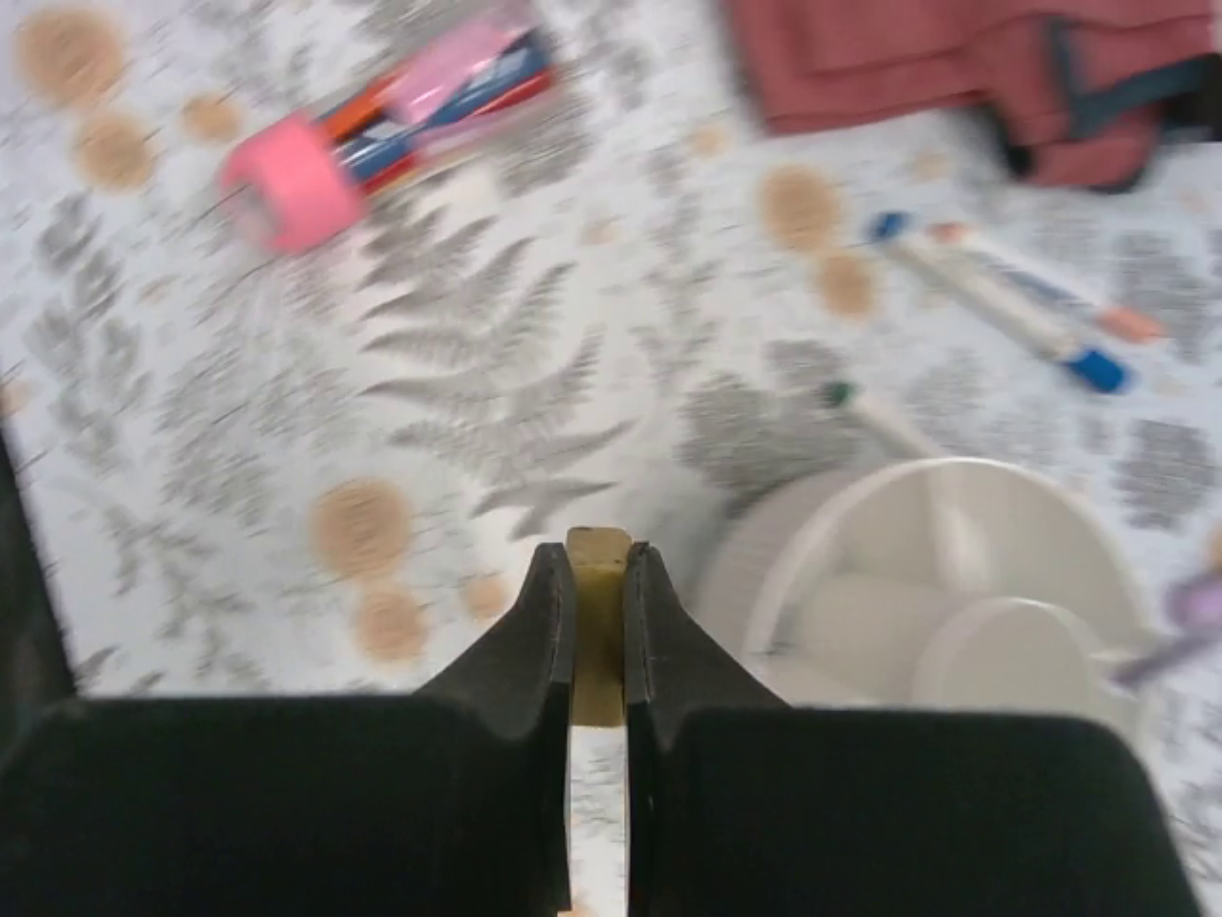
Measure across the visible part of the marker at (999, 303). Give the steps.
Actual span ≈ 14.3 cm
Edges: (879, 220), (1121, 387)
Span in the image = √((1121 - 879)² + (387 - 220)²) = 294 px
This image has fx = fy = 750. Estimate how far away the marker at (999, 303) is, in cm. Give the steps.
Distance from the camera = focal length · actual span / span in the image = 750 · 14.3 / 294 = 36.5 cm
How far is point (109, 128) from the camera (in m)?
0.29
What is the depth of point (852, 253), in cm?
34.7
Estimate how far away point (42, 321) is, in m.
0.28
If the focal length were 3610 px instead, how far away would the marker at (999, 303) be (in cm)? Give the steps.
Distance from the camera = focal length · actual span / span in the image = 3610 · 14.3 / 294 = 175.6 cm
